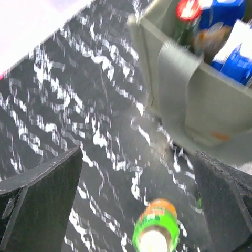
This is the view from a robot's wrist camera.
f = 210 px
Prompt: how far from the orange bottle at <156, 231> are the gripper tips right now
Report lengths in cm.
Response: 14.7

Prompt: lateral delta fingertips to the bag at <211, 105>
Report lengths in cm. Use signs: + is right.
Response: 8.4

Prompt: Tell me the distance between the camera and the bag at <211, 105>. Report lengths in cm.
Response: 23.6

